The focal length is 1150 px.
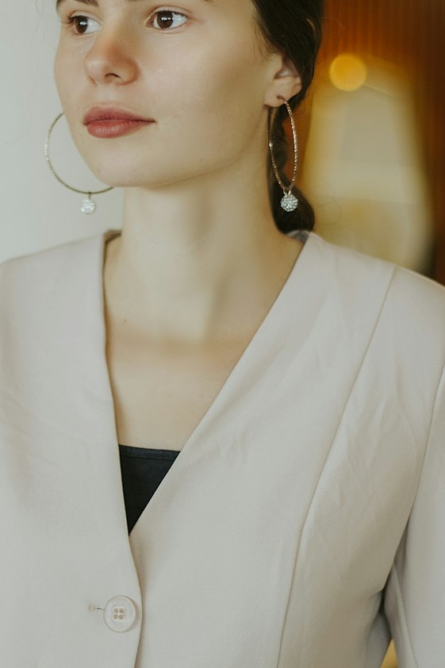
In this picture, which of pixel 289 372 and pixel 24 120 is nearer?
pixel 289 372

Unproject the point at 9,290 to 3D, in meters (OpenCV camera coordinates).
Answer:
(-0.28, -0.06, 1.52)

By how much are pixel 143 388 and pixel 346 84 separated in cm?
492

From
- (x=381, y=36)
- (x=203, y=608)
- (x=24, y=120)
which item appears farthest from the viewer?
(x=381, y=36)

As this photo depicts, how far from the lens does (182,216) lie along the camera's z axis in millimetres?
1447

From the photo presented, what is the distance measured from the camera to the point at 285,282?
5.03 ft

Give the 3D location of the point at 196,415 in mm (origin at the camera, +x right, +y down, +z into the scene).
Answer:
(-32, 100, 1425)

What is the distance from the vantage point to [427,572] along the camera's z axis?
1.41 meters

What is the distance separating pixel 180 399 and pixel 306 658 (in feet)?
1.12

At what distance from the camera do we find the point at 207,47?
1338 millimetres

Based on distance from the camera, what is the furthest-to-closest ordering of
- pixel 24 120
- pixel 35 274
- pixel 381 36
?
pixel 381 36, pixel 24 120, pixel 35 274

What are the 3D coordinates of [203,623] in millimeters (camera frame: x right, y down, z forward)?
(-22, 323, 1305)

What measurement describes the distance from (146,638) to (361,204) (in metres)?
4.95

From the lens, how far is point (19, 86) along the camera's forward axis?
1.82 m

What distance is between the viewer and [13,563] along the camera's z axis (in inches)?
52.9

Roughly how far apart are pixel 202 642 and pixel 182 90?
63 centimetres

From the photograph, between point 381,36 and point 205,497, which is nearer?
point 205,497

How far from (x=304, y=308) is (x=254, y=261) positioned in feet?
0.32

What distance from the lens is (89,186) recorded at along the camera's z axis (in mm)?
1896

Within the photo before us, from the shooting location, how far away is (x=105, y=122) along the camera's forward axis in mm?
1344

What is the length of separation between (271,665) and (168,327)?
1.45ft

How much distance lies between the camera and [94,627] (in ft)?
4.29
